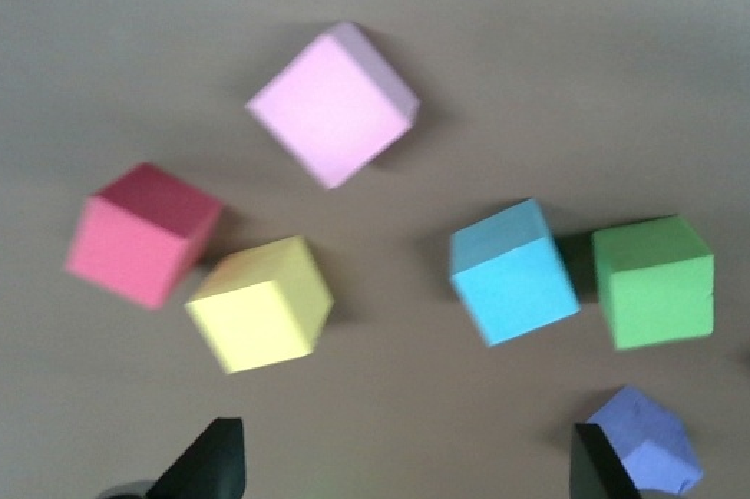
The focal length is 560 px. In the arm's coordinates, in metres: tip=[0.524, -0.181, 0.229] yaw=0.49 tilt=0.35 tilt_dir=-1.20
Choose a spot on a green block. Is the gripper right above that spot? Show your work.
Green block: pixel (654, 264)
Spot straight below the gripper: (440, 186)
Error right in the image ≈ 0.132 m
Error up in the image ≈ -0.032 m
Image right, in the arm's axes = (cos(yaw), sin(yaw)) = (cos(0.49), sin(0.49)) = (0.882, 0.471)
Image up, in the arm's axes = (-sin(yaw), cos(yaw)) = (-0.471, 0.882)
Move = error right * image right + error up * image up = 0.132 * (0.882, 0.471) + (-0.032) * (-0.471, 0.882) = (0.131, 0.034) m
New position = tip + move = (0.524, -0.181) + (0.131, 0.034) = (0.655, -0.147) m
Distance to move = sqrt(0.131^2 + 0.034^2) = 0.135 m
Lined up (within 0.02 m)? 0.135 >= 0.02, so no
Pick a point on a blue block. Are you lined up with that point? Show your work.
Blue block: pixel (511, 278)
Spot straight below the gripper: (440, 186)
Error right in the image ≈ 0.045 m
Error up in the image ≈ -0.040 m
Image right, in the arm's axes = (cos(yaw), sin(yaw)) = (cos(0.49), sin(0.49)) = (0.882, 0.471)
Image up, in the arm's axes = (-sin(yaw), cos(yaw)) = (-0.471, 0.882)
Move = error right * image right + error up * image up = 0.045 * (0.882, 0.471) + (-0.040) * (-0.471, 0.882) = (0.059, -0.014) m
New position = tip + move = (0.524, -0.181) + (0.059, -0.014) = (0.583, -0.195) m
Distance to move = sqrt(0.059^2 + (-0.014)^2) = 0.061 m
Lined up (within 0.02 m)? 0.061 >= 0.02, so no
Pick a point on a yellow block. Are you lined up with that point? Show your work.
Yellow block: pixel (261, 306)
Spot straight below the gripper: (440, 186)
Error right in the image ≈ -0.112 m
Error up in the image ≈ -0.057 m
Image right, in the arm's axes = (cos(yaw), sin(yaw)) = (cos(0.49), sin(0.49)) = (0.882, 0.471)
Image up, in the arm's axes = (-sin(yaw), cos(yaw)) = (-0.471, 0.882)
Move = error right * image right + error up * image up = -0.112 * (0.882, 0.471) + (-0.057) * (-0.471, 0.882) = (-0.072, -0.103) m
New position = tip + move = (0.524, -0.181) + (-0.072, -0.103) = (0.452, -0.284) m
Distance to move = sqrt((-0.072)^2 + (-0.103)^2) = 0.126 m
Lined up (within 0.02 m)? 0.126 >= 0.02, so no
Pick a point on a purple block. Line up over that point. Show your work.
Purple block: pixel (339, 105)
Spot straight below the gripper: (440, 186)
Error right in the image ≈ -0.050 m
Error up in the image ≈ 0.068 m
Image right, in the arm's axes = (cos(yaw), sin(yaw)) = (cos(0.49), sin(0.49)) = (0.882, 0.471)
Image up, in the arm's axes = (-sin(yaw), cos(yaw)) = (-0.471, 0.882)
Move = error right * image right + error up * image up = -0.050 * (0.882, 0.471) + 0.068 * (-0.471, 0.882) = (-0.076, 0.036) m
New position = tip + move = (0.524, -0.181) + (-0.076, 0.036) = (0.448, -0.145) m
Distance to move = sqrt((-0.076)^2 + 0.036^2) = 0.084 m
Lined up before the move (within 0.02 m)? 0.084 >= 0.02, so no
